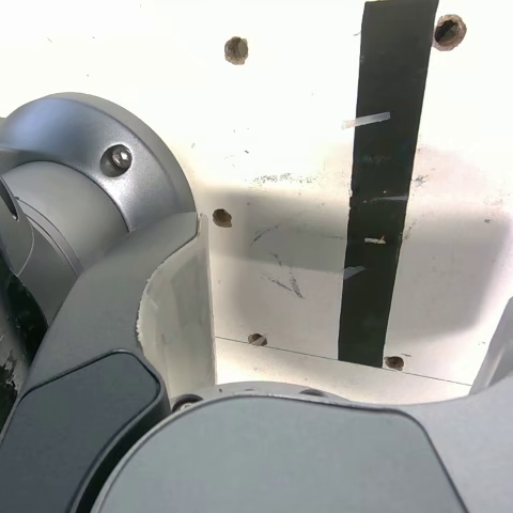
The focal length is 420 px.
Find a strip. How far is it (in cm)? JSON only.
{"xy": [397, 27], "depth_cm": 12.7}
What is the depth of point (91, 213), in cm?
16.3
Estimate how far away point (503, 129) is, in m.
0.132
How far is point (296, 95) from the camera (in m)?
0.148
